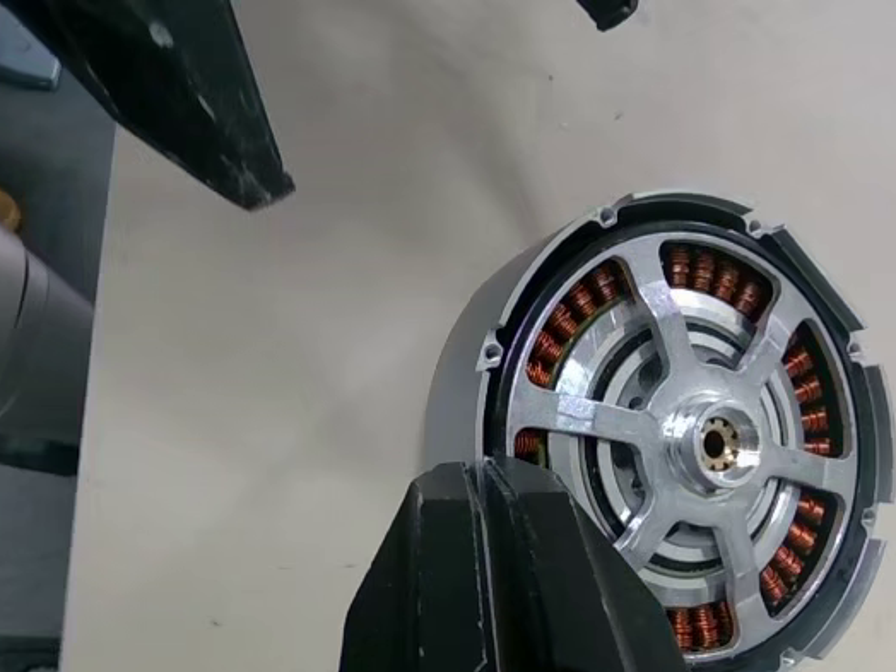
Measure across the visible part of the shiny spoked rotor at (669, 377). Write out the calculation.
Real span ≈ 10.1 cm
Edges: (544, 248), (868, 584)
Span in pixels = √((868 − 544)² + (584 − 248)²) = 467 px
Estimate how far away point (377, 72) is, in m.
0.171
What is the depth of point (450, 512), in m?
0.078
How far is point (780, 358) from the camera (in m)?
0.146
